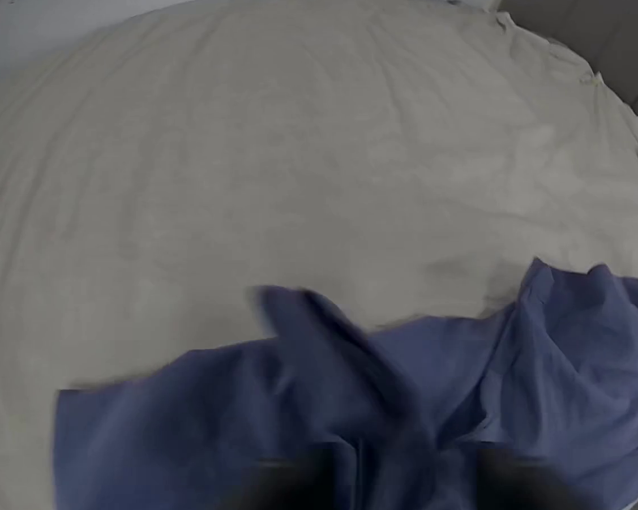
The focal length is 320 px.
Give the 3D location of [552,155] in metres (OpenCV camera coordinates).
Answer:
(0.250, -0.124, 0.285)

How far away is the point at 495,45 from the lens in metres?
0.482

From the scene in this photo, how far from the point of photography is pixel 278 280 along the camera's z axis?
197mm

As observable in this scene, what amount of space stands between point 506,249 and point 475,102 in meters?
0.221

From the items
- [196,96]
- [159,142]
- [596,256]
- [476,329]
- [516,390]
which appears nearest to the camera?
[516,390]

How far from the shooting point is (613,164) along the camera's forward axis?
0.971ft

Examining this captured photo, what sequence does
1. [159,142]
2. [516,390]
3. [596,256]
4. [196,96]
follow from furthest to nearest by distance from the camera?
[196,96], [159,142], [596,256], [516,390]

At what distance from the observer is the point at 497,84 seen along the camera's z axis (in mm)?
371

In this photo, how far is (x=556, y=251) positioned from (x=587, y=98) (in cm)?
44.0

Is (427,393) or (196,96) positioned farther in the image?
(196,96)

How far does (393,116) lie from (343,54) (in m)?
0.164

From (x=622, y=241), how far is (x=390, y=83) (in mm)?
311

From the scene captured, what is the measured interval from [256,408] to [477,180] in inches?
9.60

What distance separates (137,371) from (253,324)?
0.077 meters

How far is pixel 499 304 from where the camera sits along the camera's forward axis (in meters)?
0.189

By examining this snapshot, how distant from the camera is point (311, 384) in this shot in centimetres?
15.4

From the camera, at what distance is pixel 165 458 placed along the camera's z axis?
13.9 centimetres

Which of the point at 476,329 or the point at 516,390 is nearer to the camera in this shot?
the point at 516,390

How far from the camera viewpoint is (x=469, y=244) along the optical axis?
0.215 meters

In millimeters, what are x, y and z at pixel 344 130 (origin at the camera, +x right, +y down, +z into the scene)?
(18, -113, 280)

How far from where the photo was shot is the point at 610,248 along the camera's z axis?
22.0 cm

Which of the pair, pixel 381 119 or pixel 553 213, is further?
pixel 381 119

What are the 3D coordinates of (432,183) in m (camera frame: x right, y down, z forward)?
(0.089, -0.061, 0.247)
